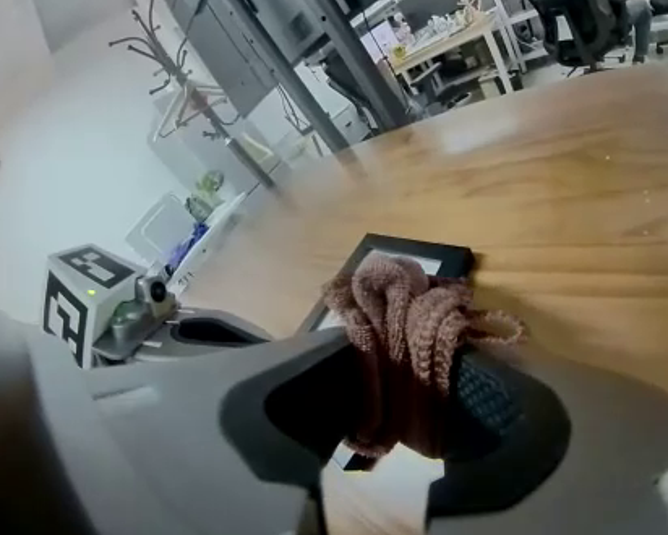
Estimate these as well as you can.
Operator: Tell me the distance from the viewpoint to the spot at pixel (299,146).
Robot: 207.8 cm.
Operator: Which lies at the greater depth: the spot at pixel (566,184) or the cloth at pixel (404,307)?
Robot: The spot at pixel (566,184).
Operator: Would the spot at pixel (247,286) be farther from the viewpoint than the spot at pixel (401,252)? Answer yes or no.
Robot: Yes.
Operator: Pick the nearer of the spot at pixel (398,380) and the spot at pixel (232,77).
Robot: The spot at pixel (398,380).
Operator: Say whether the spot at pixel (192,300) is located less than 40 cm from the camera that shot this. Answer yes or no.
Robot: No.
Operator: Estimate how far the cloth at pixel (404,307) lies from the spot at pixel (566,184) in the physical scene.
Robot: 16.5 cm.
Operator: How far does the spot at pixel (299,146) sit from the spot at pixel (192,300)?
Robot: 186.7 cm.
